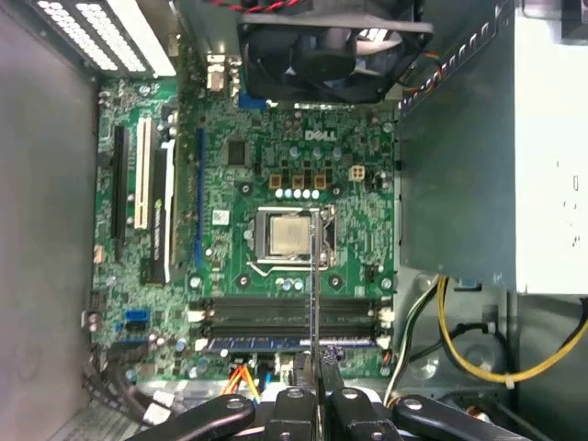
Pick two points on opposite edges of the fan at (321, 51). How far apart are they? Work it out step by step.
Actual span ≈ 9.4 cm
Edges: (242, 51), (421, 51)
Span in pixels = 421 - 242 = 179 px
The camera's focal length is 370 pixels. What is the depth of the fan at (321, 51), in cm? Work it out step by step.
Distance = focal length × actual span / span in pixels = 370 × 9.4 / 179 = 19.4 cm
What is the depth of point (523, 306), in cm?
30.1
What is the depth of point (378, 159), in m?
0.308
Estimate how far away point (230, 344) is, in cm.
27.5
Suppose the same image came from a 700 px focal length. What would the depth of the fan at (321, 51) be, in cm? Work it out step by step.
Distance = focal length × actual span / span in pixels = 700 × 9.4 / 179 = 36.8 cm
